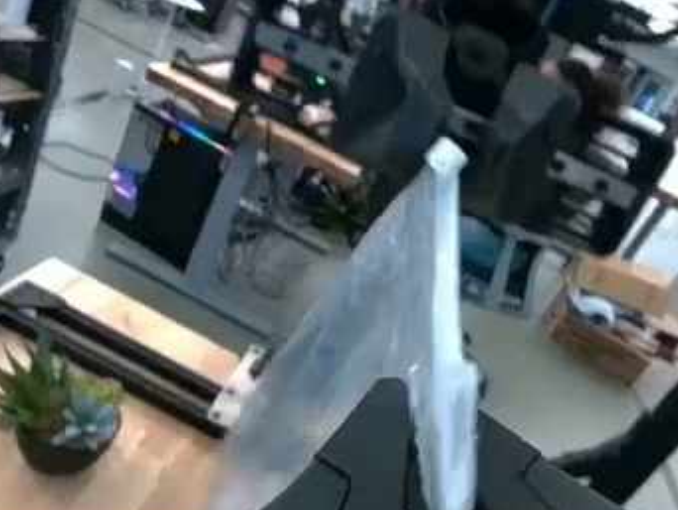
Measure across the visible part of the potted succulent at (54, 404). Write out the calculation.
Real span ≈ 12.6 cm
Edges: (6, 356), (102, 452)
Apparent span = √((102 - 6)² + (452 - 356)²) = 136 px
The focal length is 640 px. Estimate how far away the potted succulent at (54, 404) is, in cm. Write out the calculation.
Depth = focal length × real span / apparent span = 640 × 12.6 / 136 = 59.3 cm
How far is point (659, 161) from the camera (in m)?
0.269
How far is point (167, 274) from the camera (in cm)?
248.4
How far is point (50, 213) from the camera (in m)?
2.477
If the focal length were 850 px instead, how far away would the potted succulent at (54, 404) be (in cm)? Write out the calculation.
Depth = focal length × real span / apparent span = 850 × 12.6 / 136 = 78.8 cm
